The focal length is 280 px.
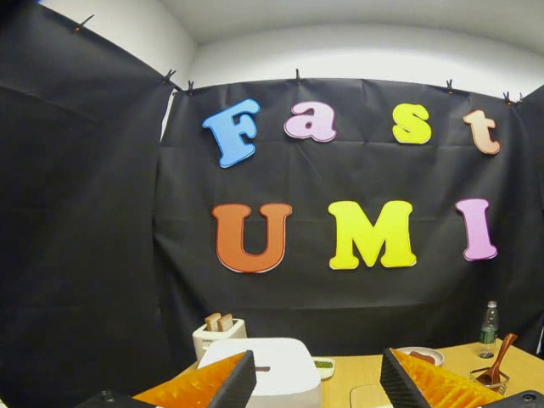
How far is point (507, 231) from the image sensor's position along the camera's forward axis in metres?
0.868

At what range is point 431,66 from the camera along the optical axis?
4.000 feet

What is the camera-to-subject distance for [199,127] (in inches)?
49.33

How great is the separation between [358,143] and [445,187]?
1.450ft

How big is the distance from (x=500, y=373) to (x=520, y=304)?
753 mm

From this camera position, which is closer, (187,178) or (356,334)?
(356,334)

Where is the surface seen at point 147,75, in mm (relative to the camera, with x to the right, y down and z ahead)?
(-651, -728, 1095)

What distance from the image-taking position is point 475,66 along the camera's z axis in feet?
3.866

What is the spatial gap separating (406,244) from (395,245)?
4.4 cm

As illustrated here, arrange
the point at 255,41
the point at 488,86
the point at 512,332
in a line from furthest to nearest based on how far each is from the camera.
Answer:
1. the point at 255,41
2. the point at 488,86
3. the point at 512,332

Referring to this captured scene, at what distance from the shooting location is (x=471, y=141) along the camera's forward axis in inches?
40.03

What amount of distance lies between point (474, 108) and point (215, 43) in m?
1.930

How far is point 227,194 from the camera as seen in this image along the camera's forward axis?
3.734 ft

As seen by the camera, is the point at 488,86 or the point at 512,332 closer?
the point at 512,332

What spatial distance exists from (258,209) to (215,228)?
0.197 m

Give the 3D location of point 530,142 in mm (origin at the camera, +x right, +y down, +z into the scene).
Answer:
(1338, -451, 923)

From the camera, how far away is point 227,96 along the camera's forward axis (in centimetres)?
128.3

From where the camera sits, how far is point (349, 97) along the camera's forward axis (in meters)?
1.186

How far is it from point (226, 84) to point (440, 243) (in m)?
1.362

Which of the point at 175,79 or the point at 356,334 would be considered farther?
the point at 175,79

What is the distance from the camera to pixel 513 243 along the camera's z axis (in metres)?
0.841

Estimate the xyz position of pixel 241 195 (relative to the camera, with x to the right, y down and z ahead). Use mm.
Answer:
(-129, -42, 1129)

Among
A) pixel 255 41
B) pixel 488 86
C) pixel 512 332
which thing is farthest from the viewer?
pixel 255 41
